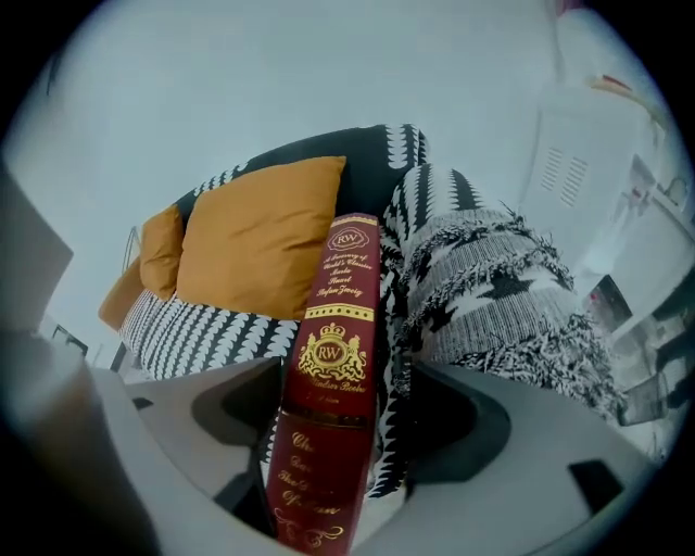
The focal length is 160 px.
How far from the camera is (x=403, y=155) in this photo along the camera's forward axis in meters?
0.335

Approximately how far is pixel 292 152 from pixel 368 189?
0.770 ft

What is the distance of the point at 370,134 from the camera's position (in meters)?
0.330

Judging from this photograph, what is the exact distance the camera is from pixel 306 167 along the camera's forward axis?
0.313 metres

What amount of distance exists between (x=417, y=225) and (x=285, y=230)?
22.2 centimetres

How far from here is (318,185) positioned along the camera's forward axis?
0.310 metres

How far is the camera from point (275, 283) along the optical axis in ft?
0.871

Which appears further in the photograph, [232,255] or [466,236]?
[232,255]

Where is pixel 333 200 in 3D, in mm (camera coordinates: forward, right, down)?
(340, -28, -175)

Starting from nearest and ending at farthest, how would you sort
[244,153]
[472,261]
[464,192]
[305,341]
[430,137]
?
[305,341] < [472,261] < [464,192] < [430,137] < [244,153]

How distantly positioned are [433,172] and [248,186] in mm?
407

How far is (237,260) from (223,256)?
4.8 cm

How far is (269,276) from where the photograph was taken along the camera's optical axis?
267 mm

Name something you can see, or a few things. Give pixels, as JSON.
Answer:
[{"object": "grey fringed throw", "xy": [510, 292]}, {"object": "book", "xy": [332, 380]}]

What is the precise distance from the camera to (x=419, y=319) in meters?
0.166

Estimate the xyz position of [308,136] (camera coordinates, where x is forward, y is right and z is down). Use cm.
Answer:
(36.6, -10.5, -39.9)

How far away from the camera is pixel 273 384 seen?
2.65 inches

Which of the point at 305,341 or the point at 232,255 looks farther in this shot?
the point at 232,255
